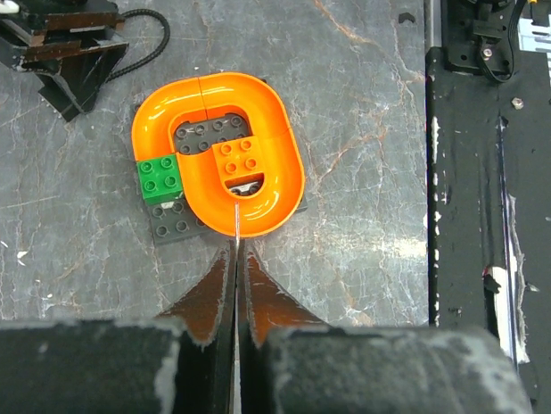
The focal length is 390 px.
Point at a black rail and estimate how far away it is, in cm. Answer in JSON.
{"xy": [474, 209], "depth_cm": 32.9}
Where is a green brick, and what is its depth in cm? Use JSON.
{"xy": [160, 178], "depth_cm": 30.0}
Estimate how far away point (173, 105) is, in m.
0.324
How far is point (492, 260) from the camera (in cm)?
31.7
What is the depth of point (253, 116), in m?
0.321
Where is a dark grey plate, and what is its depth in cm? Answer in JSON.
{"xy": [176, 221], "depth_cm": 30.9}
